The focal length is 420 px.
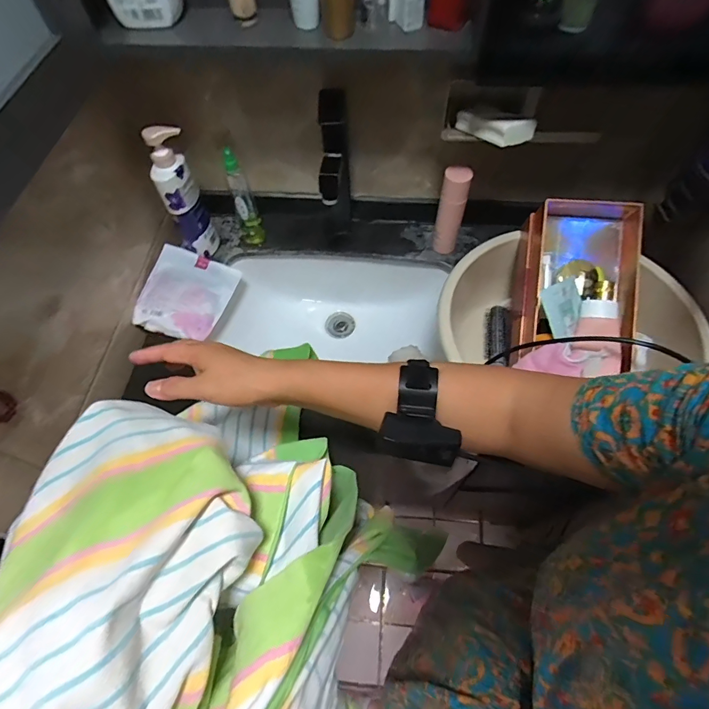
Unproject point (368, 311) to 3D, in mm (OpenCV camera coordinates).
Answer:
(31, -99, 959)

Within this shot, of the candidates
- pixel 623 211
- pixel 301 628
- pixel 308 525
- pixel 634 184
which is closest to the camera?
pixel 301 628

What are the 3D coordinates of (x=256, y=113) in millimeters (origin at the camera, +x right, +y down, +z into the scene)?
(-173, -425, 734)

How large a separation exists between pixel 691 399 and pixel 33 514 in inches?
18.56

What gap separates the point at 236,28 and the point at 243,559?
63.7cm

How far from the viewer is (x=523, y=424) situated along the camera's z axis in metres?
0.362

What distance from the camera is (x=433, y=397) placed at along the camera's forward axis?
378 mm

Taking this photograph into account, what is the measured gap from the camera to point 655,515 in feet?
0.817

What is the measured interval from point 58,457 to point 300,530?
0.215m

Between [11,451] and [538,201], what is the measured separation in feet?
3.153

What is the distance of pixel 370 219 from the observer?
0.876 m

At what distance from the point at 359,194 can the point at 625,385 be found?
692 millimetres

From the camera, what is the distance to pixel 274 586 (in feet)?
1.015

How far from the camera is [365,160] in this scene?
0.786 m

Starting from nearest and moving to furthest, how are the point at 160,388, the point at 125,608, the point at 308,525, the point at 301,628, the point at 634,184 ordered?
1. the point at 125,608
2. the point at 301,628
3. the point at 308,525
4. the point at 160,388
5. the point at 634,184

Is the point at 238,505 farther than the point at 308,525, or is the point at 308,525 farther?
the point at 308,525

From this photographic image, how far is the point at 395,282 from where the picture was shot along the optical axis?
897mm

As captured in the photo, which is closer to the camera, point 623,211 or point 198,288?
point 623,211

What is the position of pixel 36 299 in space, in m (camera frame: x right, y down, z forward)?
(-0.469, -0.081, 0.614)

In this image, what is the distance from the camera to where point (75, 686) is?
0.233 metres

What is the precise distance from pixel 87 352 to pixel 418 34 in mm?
651

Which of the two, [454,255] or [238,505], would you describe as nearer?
[238,505]

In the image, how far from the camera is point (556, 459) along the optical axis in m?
0.348
